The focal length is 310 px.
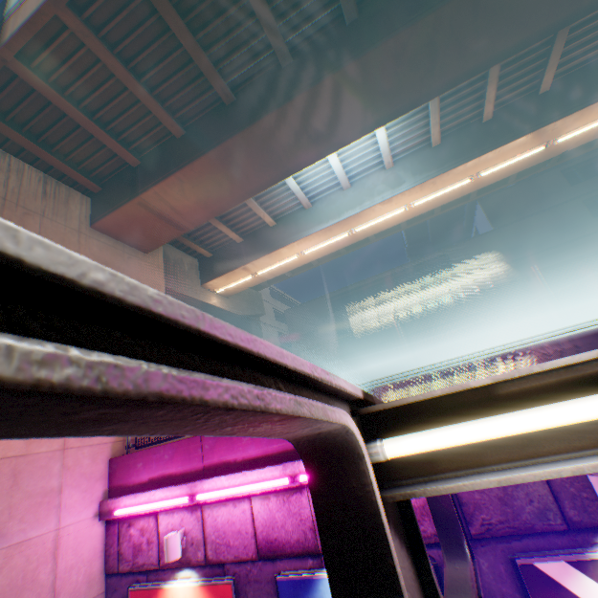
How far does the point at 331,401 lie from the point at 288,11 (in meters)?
9.17

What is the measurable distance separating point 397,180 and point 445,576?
11456 mm

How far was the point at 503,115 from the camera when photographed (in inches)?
418

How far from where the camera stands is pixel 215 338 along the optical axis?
0.66m

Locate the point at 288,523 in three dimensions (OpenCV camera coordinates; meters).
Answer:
(-0.19, 4.01, 5.47)

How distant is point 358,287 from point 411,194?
55.7 ft

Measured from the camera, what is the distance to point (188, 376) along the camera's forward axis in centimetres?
55

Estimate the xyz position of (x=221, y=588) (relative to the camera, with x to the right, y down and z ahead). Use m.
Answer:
(-1.40, 5.24, 5.55)

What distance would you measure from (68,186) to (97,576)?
10.7 metres

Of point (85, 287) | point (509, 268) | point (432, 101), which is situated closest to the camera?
point (85, 287)

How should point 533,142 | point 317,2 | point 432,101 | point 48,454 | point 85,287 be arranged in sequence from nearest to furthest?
point 85,287
point 48,454
point 317,2
point 432,101
point 533,142

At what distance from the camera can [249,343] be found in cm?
78

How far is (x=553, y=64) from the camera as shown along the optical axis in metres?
9.36

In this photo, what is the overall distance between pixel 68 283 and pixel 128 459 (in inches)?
351

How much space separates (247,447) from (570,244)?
27158mm

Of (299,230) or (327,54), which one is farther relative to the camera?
(299,230)

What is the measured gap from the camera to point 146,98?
781 centimetres

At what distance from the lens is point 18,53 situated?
6.59 m

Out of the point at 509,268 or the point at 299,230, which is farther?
the point at 509,268

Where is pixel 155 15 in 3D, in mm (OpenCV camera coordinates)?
(-3145, -6202, 6696)

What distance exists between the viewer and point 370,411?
1544 millimetres

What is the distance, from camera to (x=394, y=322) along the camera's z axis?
6065 mm

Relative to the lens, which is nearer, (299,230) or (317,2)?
(317,2)
